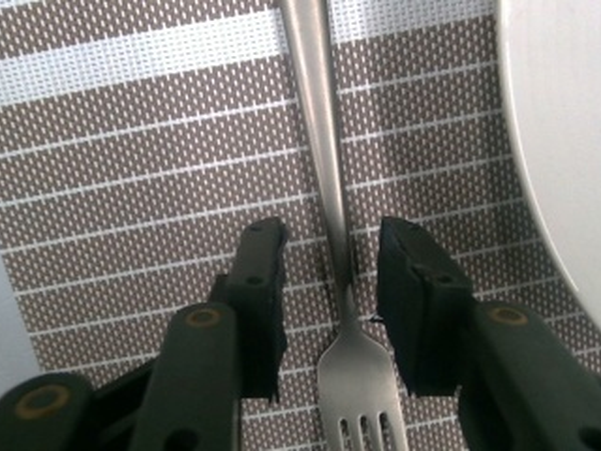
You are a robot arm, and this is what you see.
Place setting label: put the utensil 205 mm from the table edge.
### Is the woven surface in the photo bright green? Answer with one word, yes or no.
No

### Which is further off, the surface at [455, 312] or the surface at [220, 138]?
the surface at [220, 138]

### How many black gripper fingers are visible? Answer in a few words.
Two fingers

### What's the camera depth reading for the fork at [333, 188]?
11.0 centimetres

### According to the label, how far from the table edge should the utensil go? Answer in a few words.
205 mm

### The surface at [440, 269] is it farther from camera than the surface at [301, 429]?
nope

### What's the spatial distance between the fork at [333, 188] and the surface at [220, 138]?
3.3 centimetres

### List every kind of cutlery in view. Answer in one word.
Fork

